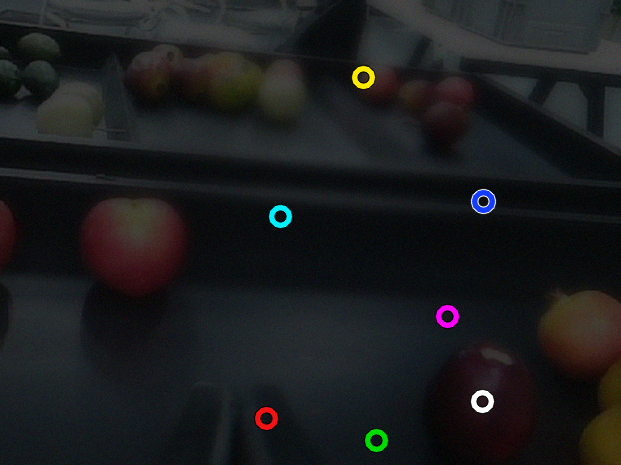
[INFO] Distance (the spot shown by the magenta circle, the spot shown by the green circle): 240 mm
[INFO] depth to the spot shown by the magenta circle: 795 mm
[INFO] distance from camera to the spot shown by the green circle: 583 mm
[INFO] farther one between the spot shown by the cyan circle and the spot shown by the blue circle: The spot shown by the blue circle
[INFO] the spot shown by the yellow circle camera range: 1587 mm
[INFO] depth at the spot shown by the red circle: 103 mm
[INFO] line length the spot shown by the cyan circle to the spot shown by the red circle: 743 mm
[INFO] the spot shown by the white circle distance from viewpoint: 545 mm
